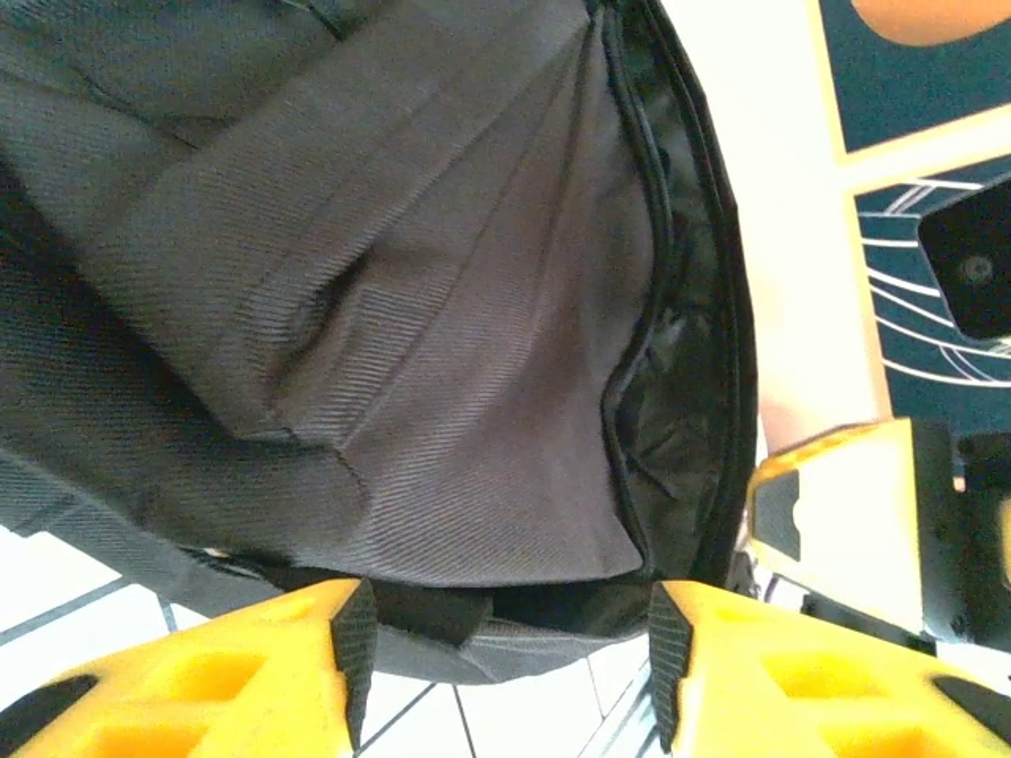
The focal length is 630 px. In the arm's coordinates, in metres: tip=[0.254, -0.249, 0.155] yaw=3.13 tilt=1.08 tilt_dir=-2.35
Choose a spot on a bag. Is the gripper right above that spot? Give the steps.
Bag: pixel (373, 285)
Going straight down, the gripper lands at: (143, 571)
Error right in the picture ≈ 0.005 m
Error up in the picture ≈ 0.064 m
Picture right, in the arm's axes = (cos(yaw), sin(yaw)) = (cos(3.13), sin(3.13)) = (-1.000, 0.012)
Picture up, in the arm's axes = (-sin(yaw), cos(yaw)) = (-0.012, -1.000)
Move = error right * picture right + error up * picture up = 0.005 * (-1.000, 0.012) + 0.064 * (-0.012, -1.000) = (-0.006, -0.064) m
Goal = tip + move = (0.254, -0.249) + (-0.006, -0.064) = (0.248, -0.313) m
Distance to move = sqrt((-0.006)^2 + (-0.064)^2) = 0.064 m
Lined up (within 0.02 m)? 0.064 >= 0.02, so no
